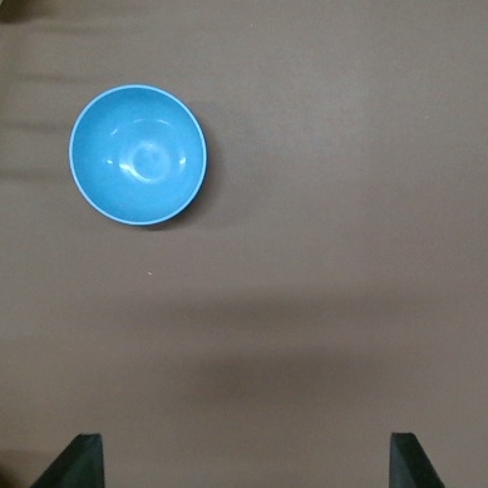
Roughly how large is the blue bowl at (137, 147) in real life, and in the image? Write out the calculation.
Actual span ≈ 13.4 cm
Edge pixels: (137, 85), (137, 223)
Span in the image = 223 − 85 = 138 px
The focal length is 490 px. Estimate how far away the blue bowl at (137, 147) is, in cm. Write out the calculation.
Depth = focal length × actual span ÷ span in the image = 490 × 13.4 ÷ 138 = 47.6 cm
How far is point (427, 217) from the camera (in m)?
0.532
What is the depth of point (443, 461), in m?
0.570
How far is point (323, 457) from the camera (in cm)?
57.0
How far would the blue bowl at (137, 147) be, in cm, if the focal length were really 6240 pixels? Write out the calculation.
Depth = focal length × actual span ÷ span in the image = 6240 × 13.4 ÷ 138 = 605.9 cm
